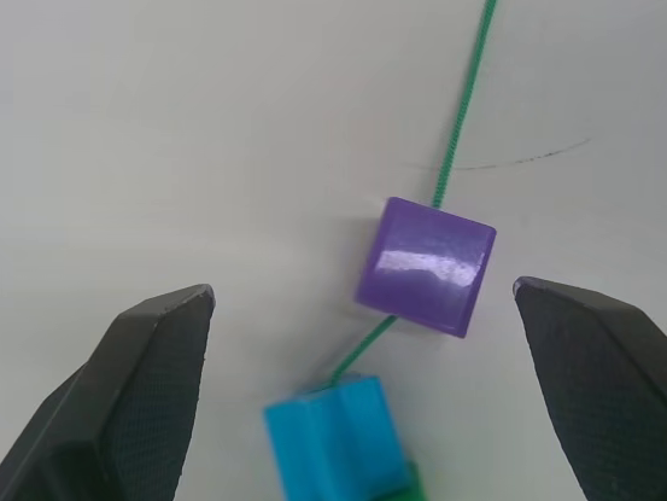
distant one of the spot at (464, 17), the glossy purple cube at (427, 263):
the spot at (464, 17)
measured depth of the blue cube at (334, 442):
12.7 cm
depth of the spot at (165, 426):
7.3 cm
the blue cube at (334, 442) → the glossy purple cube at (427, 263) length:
5.4 cm
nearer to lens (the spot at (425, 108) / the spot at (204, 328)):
the spot at (204, 328)
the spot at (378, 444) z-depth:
12.9 cm
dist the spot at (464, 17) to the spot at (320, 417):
13.9 cm
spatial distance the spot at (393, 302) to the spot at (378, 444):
4.1 cm
